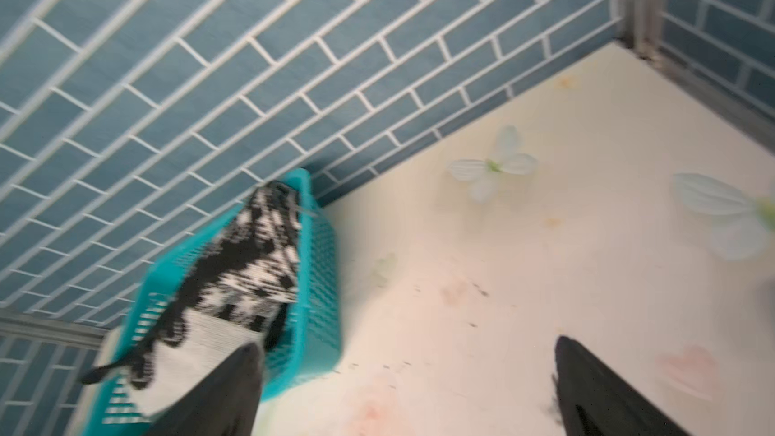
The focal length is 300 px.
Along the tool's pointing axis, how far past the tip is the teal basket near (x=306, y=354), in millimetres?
around 139 mm
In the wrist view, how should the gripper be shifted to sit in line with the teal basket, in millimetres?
left by 93 mm / down by 202 mm
